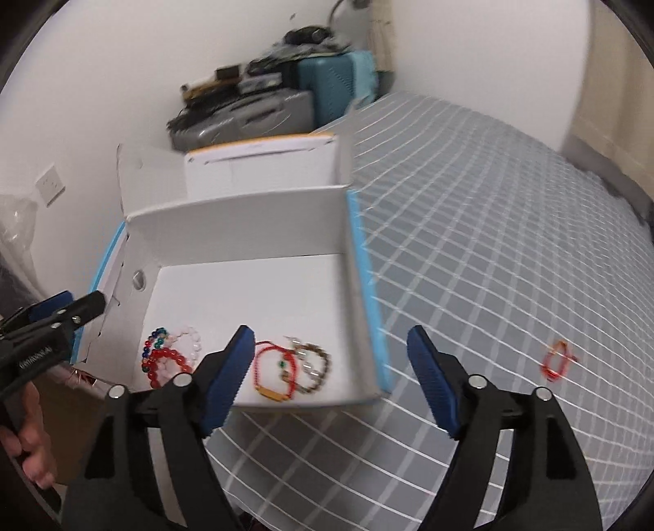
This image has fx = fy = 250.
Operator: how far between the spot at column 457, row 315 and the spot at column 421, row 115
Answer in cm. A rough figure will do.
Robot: 83cm
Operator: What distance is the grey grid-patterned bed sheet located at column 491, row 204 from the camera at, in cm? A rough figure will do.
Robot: 51cm
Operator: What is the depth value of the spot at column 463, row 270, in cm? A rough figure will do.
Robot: 38cm
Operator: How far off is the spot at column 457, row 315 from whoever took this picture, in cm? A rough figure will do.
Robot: 32cm
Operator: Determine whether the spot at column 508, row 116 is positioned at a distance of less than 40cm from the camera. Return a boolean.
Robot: False
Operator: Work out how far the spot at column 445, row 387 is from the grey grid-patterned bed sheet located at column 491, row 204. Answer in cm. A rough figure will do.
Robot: 58cm
